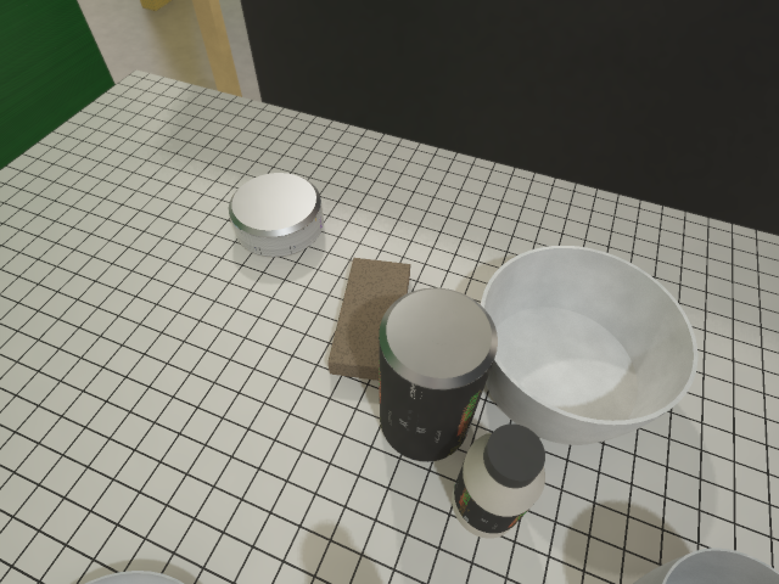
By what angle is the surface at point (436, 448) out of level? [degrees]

about 90 deg

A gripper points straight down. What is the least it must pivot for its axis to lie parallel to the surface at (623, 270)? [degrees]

about 5 deg

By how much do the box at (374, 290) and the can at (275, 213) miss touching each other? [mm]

about 51 millimeters

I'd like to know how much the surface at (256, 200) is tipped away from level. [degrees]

about 0 deg

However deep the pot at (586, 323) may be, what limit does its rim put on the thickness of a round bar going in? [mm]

about 141 millimeters

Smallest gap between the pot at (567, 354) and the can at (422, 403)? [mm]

about 11 millimeters

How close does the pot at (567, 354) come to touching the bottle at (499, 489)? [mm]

about 27 millimeters

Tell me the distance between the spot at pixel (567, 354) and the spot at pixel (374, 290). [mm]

about 166 millimeters

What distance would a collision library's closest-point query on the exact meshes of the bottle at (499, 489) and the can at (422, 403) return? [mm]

about 14 millimeters

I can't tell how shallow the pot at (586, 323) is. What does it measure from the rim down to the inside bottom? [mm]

about 64 millimeters

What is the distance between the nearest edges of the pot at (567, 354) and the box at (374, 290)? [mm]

about 61 millimeters

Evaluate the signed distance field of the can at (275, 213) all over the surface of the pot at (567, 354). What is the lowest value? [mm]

about 174 millimeters

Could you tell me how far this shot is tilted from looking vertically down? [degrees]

about 37 deg

